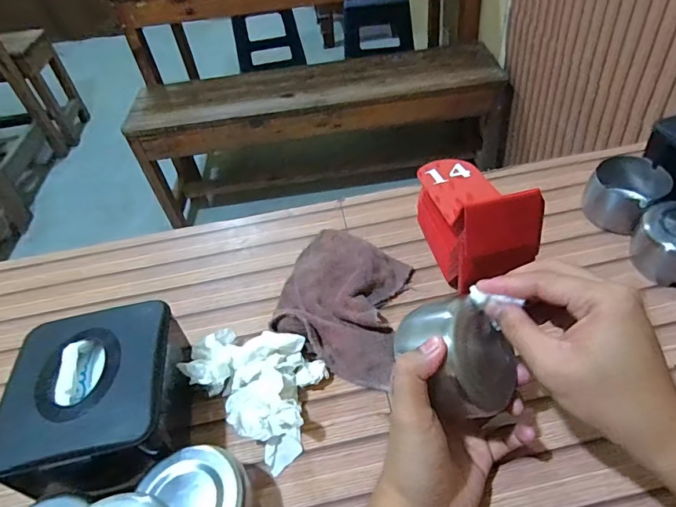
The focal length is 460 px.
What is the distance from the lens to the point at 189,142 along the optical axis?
1.486m

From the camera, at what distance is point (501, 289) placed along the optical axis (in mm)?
307

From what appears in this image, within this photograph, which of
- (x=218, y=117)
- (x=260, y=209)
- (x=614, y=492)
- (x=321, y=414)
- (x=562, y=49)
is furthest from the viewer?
(x=260, y=209)

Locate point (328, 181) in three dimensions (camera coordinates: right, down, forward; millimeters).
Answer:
(-35, -289, 1867)

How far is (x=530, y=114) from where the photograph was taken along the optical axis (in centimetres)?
133.2

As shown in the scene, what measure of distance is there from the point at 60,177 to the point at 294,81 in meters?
1.349

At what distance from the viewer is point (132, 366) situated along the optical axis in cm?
35.6

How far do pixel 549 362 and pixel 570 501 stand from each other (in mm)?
135

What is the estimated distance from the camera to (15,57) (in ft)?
6.763

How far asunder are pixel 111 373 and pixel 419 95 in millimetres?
1343

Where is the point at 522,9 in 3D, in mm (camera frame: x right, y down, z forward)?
(527, -697, 1291)

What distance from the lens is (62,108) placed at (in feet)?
7.569

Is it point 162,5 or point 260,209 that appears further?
point 260,209

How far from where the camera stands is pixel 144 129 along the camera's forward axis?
1451 mm

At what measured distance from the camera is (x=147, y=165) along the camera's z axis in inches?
59.81

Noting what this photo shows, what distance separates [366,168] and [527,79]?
697 mm

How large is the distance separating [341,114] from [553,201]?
3.232 feet

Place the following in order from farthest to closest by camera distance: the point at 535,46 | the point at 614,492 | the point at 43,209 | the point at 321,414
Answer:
1. the point at 43,209
2. the point at 535,46
3. the point at 321,414
4. the point at 614,492

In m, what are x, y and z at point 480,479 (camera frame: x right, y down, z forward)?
(0.102, 0.162, 0.325)

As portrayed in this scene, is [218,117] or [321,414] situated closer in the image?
[321,414]

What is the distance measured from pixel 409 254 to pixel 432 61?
1189 millimetres

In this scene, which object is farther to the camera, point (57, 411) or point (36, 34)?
point (36, 34)

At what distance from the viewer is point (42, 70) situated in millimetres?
2220
